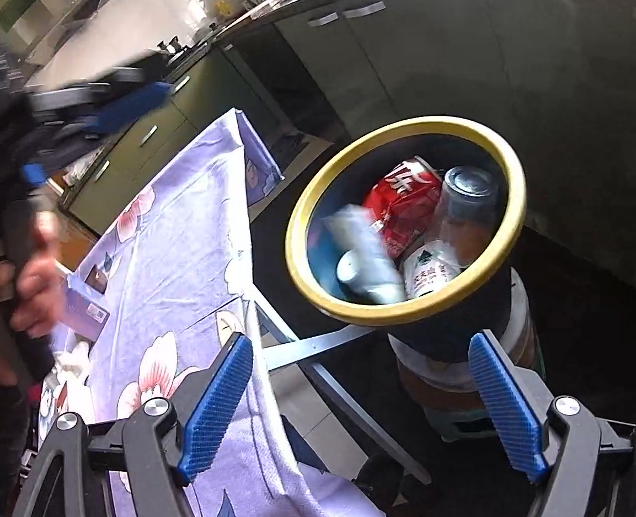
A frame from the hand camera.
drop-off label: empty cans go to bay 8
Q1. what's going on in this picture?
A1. a gripper camera looks down at a round bin holding a few cans and containers, next to a cloth-covered table in what looks like a kitchen.

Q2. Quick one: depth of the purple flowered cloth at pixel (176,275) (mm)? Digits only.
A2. 353

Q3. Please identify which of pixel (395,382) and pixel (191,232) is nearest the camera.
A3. pixel (191,232)

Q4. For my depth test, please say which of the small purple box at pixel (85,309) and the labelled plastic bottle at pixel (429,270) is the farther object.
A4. small purple box

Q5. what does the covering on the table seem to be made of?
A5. it looks like fabric.

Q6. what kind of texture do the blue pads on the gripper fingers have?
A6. small raised bumps in a grid

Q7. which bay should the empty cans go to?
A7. bay 8

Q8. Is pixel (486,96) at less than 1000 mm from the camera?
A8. yep

